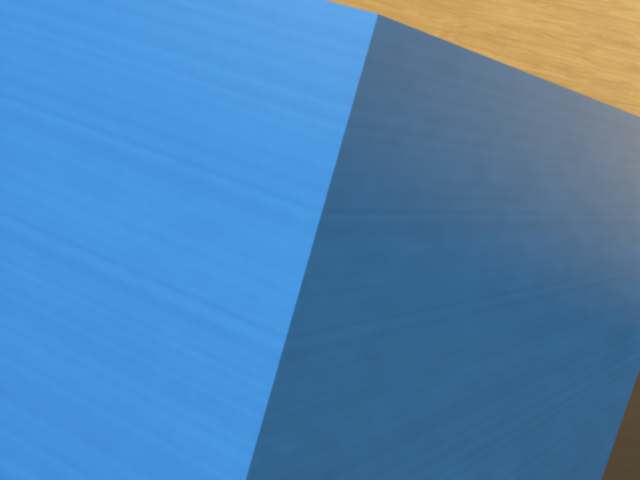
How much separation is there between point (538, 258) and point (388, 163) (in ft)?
0.31

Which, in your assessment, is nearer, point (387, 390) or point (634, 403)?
point (387, 390)

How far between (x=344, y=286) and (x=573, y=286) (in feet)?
0.45

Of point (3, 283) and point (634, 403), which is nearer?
point (3, 283)

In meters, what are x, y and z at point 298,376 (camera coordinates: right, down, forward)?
(-0.003, 0.020, 0.149)

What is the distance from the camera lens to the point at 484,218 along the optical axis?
196 millimetres

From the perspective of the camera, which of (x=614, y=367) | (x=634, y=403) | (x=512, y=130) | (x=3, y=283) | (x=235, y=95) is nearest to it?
(x=235, y=95)

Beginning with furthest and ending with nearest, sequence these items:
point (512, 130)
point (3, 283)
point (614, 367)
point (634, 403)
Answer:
point (634, 403) > point (614, 367) > point (512, 130) > point (3, 283)

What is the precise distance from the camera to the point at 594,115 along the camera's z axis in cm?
23.7

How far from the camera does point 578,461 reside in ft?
1.19

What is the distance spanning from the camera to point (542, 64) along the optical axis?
9.173 ft

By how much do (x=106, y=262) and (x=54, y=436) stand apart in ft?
0.10

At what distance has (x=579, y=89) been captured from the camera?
2.75 metres

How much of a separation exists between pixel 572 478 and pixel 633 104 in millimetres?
2464

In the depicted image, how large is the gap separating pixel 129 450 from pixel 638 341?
0.907 feet

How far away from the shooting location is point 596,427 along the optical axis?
372 mm

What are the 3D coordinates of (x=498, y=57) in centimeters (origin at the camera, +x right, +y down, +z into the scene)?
(49.1, -50.2, 285.6)

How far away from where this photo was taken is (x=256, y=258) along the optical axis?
144mm

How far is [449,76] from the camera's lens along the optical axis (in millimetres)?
160

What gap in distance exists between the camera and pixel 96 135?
0.16 m

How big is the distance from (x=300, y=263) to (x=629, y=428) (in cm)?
73.1

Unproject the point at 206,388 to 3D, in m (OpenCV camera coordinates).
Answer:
(-0.016, 0.021, 0.149)

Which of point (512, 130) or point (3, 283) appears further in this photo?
point (512, 130)
